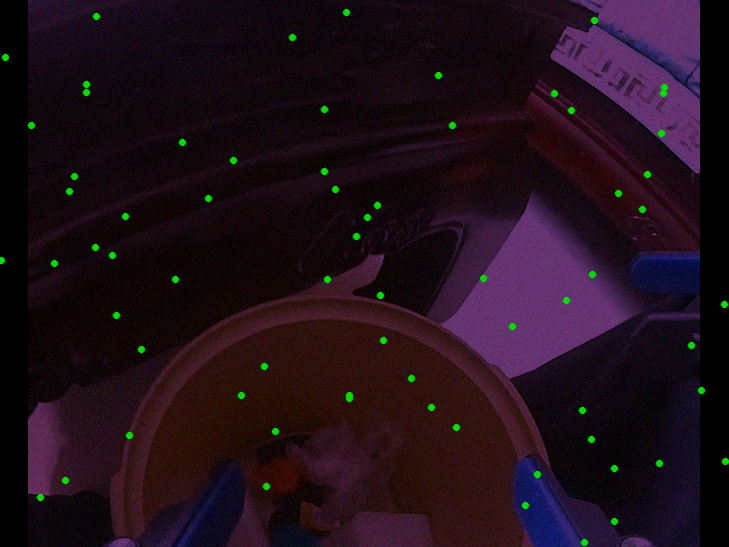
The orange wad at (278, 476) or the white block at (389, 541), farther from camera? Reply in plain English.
Comparing the orange wad at (278, 476) with the white block at (389, 541), the object at greater depth is the orange wad.

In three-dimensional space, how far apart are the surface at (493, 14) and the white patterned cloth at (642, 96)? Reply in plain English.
The real-world distance between the surface at (493, 14) and the white patterned cloth at (642, 96) is approximately 19.5 inches.

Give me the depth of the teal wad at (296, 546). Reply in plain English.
The teal wad at (296, 546) appears at a camera distance of 15.3 inches.

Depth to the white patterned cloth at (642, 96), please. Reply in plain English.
The white patterned cloth at (642, 96) has a depth from the camera of 22.1 inches.

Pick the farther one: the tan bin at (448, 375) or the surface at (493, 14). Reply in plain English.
Comparing the surface at (493, 14) and the tan bin at (448, 375), the more distant object is the tan bin at (448, 375).

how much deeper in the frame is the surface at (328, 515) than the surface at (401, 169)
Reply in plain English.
The distance from the camera to the surface at (328, 515) exceeds that to the surface at (401, 169) by 3.9 inches.

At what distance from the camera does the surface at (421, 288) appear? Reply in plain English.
The camera sees the surface at (421, 288) at a depth of 20.1 inches.

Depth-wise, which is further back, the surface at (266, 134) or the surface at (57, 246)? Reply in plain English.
Of the surface at (266, 134) and the surface at (57, 246), the more distant from the viewpoint is the surface at (266, 134).

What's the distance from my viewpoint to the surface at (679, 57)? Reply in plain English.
From the viewpoint of this photo, the surface at (679, 57) is 28.1 inches away.

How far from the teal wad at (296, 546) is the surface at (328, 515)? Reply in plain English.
The surface at (328, 515) and the teal wad at (296, 546) are 2.1 inches apart.

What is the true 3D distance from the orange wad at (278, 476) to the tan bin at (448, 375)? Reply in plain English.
The real-world distance between the orange wad at (278, 476) and the tan bin at (448, 375) is approximately 9.4 inches.

